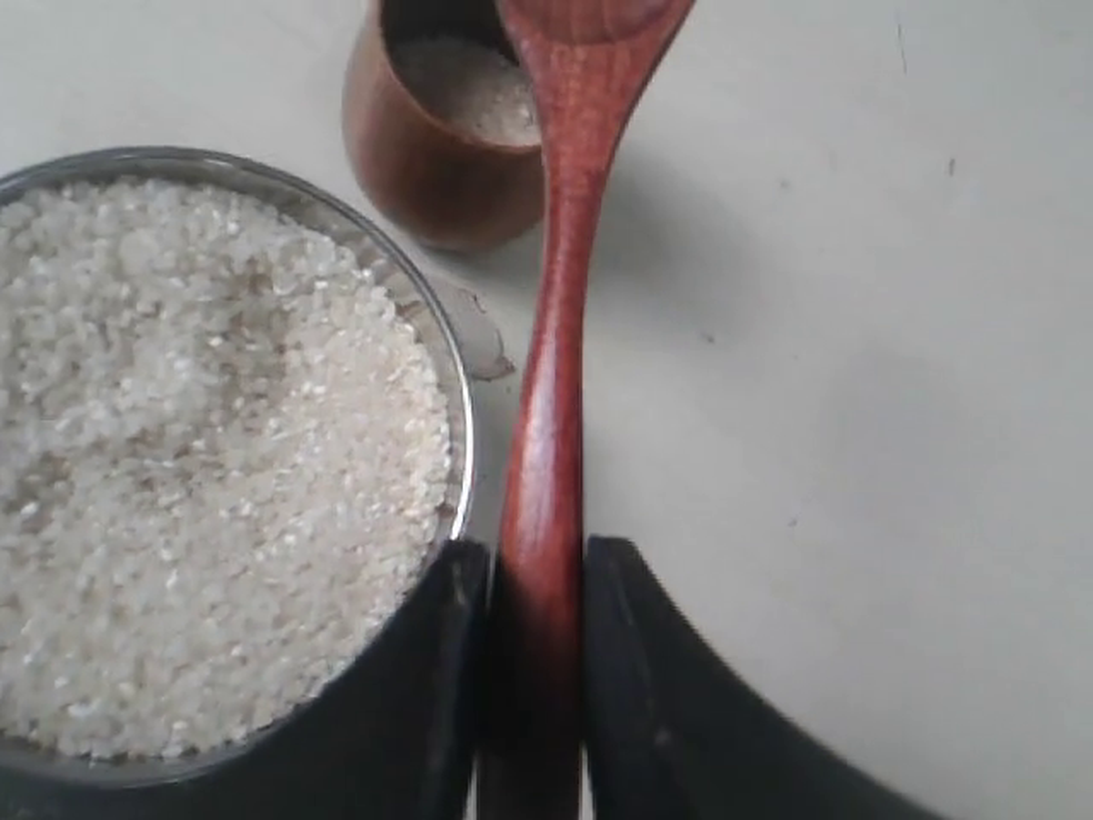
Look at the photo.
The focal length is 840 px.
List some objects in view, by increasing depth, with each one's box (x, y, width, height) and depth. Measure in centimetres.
white granules: [0, 181, 449, 577]; 20.6 cm
glass bowl: [0, 147, 475, 670]; 21.2 cm
brown cup: [343, 0, 200, 251]; 22.8 cm
white granules: [393, 38, 148, 109]; 26.3 cm

